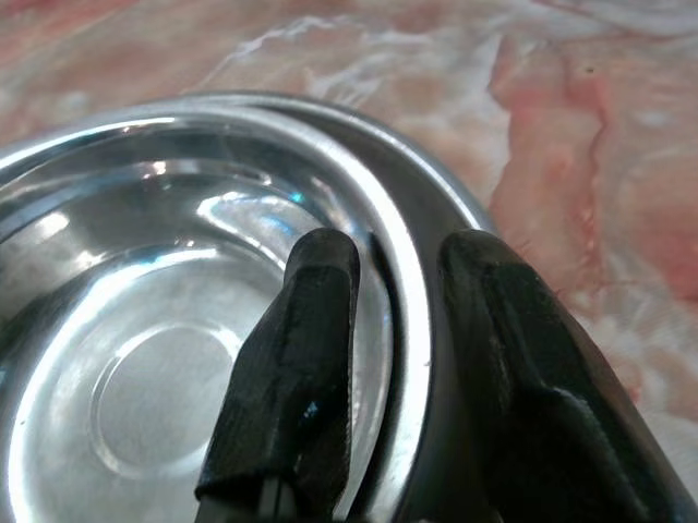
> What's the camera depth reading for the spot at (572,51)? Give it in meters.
0.202 m
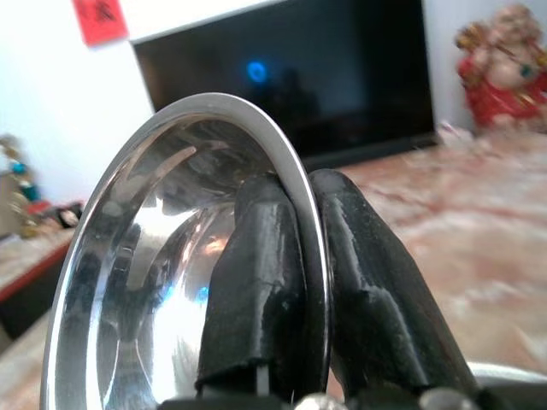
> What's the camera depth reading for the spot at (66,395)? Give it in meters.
0.139 m
